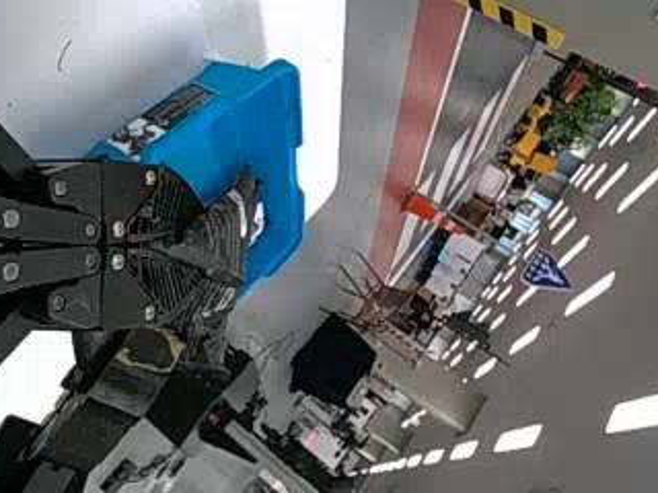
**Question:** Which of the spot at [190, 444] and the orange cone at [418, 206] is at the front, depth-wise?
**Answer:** The spot at [190, 444].

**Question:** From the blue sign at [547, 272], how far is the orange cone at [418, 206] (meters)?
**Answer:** 1.510 meters.

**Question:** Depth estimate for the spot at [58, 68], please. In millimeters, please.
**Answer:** 301 millimeters.

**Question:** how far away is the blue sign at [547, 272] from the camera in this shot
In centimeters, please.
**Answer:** 441.7 centimeters.

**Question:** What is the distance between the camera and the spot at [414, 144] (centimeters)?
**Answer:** 414.1 centimeters.

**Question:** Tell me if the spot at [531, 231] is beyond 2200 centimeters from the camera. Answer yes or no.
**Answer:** No.

